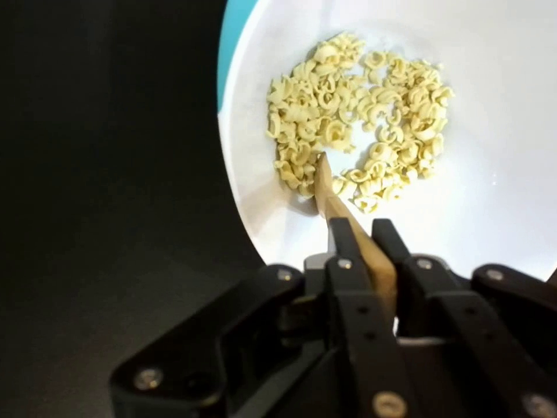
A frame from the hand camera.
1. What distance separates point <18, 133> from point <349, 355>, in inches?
15.0 inches.
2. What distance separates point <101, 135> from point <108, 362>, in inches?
9.4 inches.
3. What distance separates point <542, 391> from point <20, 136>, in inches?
16.1 inches.
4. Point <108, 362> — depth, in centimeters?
45.3 centimeters.
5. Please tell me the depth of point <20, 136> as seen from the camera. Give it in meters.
0.369 meters.
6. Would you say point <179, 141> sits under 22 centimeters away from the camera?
No.
